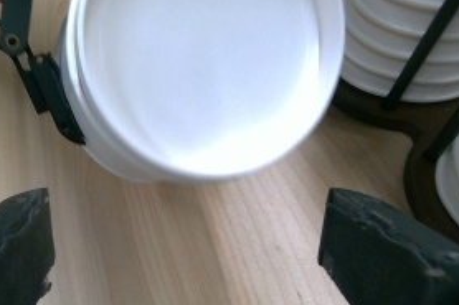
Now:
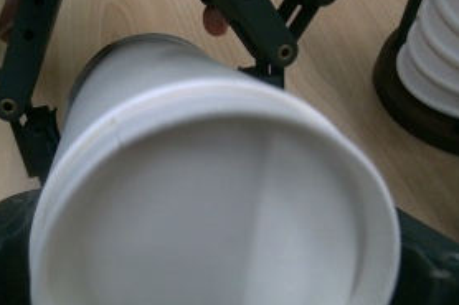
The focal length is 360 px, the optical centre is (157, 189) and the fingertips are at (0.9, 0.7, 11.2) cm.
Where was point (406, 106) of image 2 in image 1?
[345, 93]
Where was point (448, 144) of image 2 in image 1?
[378, 120]
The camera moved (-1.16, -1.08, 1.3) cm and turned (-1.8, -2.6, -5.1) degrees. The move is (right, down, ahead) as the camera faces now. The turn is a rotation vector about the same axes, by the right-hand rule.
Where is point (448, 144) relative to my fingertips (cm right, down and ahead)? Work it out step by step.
In image 1: (378, 120)
Lens distortion: small
Corrected for the turn = (378, 120) rotated by (1.8, 2.6, 5.1) degrees = (409, 127)
Shift in x = 409 - 448 = -39 px
Pixels from centre = 409 - 157 = 252 px
Depth = (focal length × move right - pixels from centre × move ahead) / shift = (360 × (-1.16) - 252 × 1.3) / (-39) = (-417.6 - 327.6) / (-39) = -745.2 / (-39) = 19.1 cm
Right of the camera ≈ 15.6 cm
Down from the camera ≈ -2.4 cm
From the fingertips = (right, down, depth) - fingertips = (15.6, -2.4, 19.1) - (0.9, 0.7, 11.2) = (14.7, -3.1, 7.9) cm
Would the fingertips close on that exact spot? no
